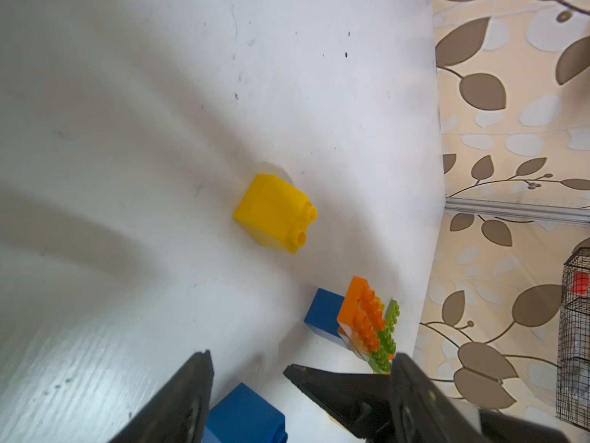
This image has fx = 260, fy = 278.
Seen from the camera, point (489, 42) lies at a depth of 0.45 m.
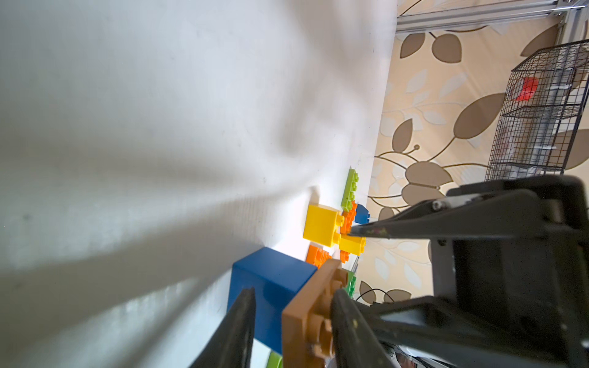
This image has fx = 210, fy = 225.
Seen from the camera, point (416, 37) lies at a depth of 0.67 m.
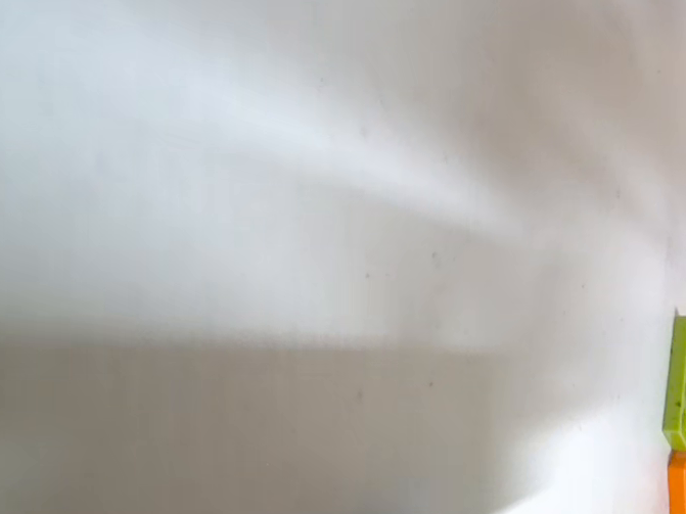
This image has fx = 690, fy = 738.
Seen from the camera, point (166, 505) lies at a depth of 0.09 m.
